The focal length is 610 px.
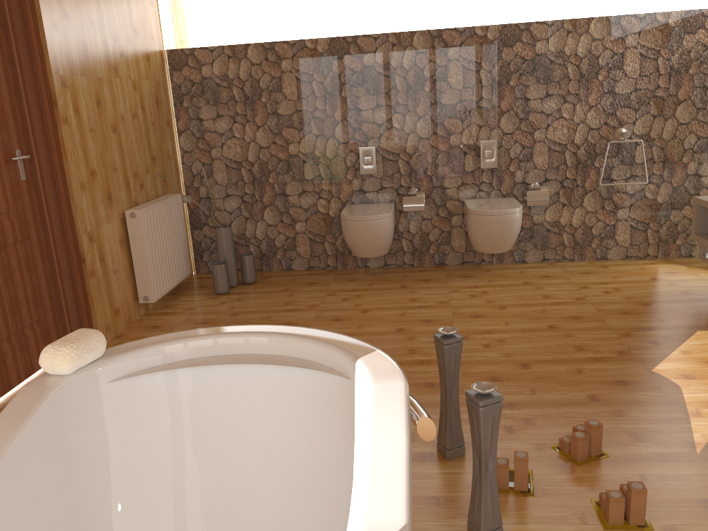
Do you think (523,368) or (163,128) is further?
(163,128)

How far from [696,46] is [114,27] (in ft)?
12.5

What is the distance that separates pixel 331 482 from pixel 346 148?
10.9 ft

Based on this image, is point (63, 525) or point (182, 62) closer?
point (63, 525)

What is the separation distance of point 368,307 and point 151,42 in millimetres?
2401

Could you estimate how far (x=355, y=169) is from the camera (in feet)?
15.0

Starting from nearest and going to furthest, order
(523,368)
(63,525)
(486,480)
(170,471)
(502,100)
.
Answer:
(63,525), (170,471), (486,480), (523,368), (502,100)

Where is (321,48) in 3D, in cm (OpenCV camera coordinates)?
(-23, -154, 437)

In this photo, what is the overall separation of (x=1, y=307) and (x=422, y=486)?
2.16 metres

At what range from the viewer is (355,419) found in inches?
55.8

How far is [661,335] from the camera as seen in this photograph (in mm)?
3160

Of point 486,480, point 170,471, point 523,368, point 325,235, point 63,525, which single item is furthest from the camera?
point 325,235

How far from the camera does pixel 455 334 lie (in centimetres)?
213

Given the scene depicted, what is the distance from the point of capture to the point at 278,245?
4786 millimetres

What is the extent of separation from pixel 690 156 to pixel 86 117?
396cm

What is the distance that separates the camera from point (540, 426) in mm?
2376

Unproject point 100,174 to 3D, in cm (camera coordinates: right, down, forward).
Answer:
(-147, -53, 355)

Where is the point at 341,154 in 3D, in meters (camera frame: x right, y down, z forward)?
(-0.09, -0.82, 4.55)

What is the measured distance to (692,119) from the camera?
4246mm

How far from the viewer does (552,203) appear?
14.7 ft

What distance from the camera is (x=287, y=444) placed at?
1606 mm

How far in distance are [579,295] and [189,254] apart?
292 cm

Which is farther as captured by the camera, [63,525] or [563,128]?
[563,128]
